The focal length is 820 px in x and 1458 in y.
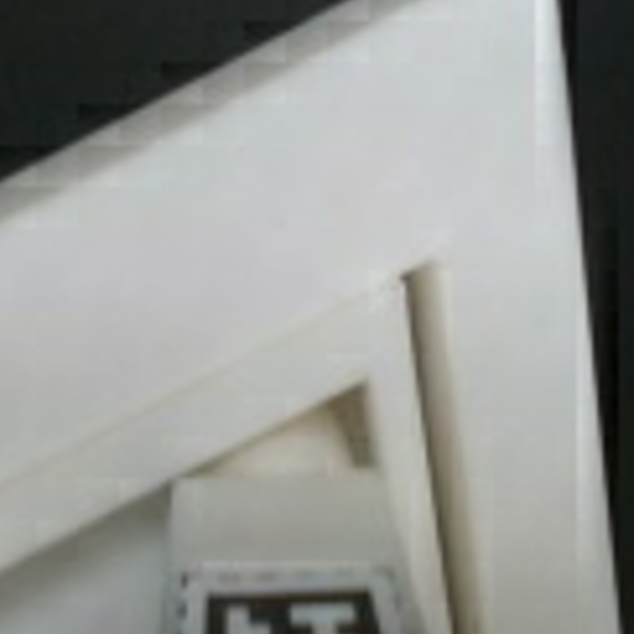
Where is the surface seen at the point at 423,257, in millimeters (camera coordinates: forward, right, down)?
(116, 15, -5)

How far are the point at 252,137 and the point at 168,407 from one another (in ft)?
0.080

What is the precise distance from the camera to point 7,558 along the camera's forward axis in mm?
115

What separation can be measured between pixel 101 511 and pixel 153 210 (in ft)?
0.086

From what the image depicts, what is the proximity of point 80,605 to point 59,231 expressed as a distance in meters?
0.050

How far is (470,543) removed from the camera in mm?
123

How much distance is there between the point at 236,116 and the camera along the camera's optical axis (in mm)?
110

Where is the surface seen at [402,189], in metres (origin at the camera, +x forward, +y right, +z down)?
(0.114, 0.012, -0.010)

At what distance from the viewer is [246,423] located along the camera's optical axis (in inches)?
4.59

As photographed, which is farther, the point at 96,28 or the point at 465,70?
the point at 96,28

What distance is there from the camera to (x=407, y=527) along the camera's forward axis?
122mm

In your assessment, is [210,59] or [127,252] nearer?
[127,252]

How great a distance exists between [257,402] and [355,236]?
0.019m

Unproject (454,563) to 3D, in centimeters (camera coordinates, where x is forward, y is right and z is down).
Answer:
(12.4, 2.1, 2.1)

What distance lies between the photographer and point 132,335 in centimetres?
11.2

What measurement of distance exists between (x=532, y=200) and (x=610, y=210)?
0.038 meters

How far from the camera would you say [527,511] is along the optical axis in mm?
123

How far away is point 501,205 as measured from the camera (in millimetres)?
116

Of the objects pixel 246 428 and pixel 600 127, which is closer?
pixel 246 428

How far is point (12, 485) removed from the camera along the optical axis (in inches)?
4.47

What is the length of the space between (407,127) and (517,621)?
0.150ft
